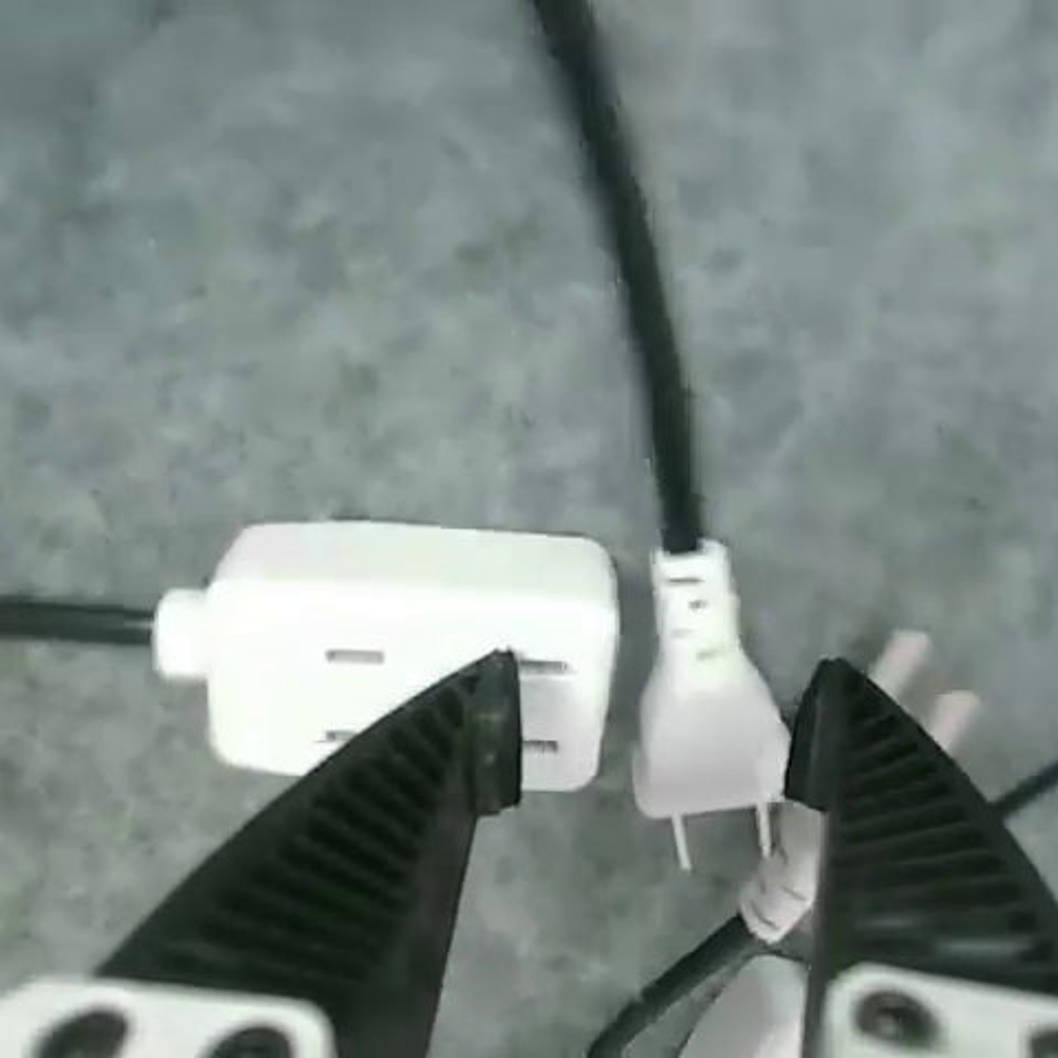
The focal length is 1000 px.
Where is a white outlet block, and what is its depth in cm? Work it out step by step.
Location: (406, 640)
Edges: (152, 637), (614, 665)
Apparent size = √((614 - 152)² + (665 - 637)²) = 463 px
Physical size ≈ 6.3 cm
Distance = focal length · physical size / apparent size = 1000 · 6.3 / 463 = 13.6 cm
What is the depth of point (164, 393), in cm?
12.9
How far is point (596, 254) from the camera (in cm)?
12.7
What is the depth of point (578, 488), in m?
0.14
